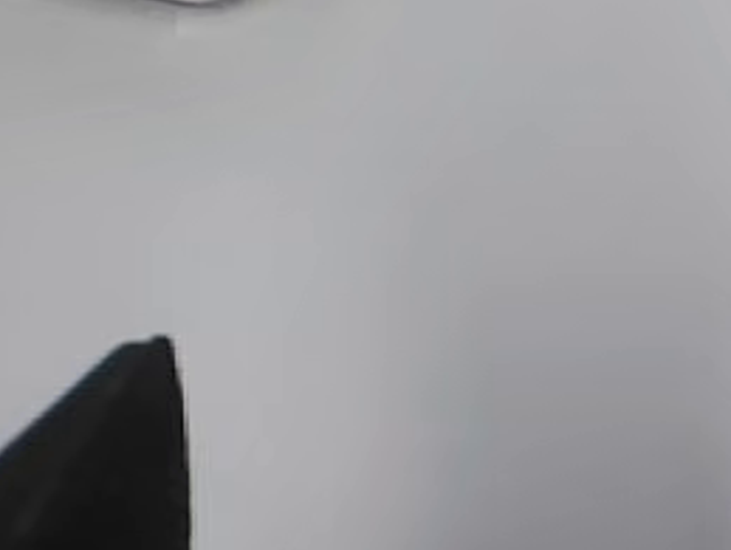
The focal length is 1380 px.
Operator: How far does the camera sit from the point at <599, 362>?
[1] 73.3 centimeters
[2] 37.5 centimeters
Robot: 2
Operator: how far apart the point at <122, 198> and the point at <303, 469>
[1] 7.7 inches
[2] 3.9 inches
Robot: 2
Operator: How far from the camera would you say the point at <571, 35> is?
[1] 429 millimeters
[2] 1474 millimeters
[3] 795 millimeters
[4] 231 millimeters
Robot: 1
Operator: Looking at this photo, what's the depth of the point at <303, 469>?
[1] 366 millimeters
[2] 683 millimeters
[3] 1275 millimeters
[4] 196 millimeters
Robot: 1
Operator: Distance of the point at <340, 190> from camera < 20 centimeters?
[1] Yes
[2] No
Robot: 2
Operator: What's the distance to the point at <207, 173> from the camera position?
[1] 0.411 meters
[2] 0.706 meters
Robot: 1
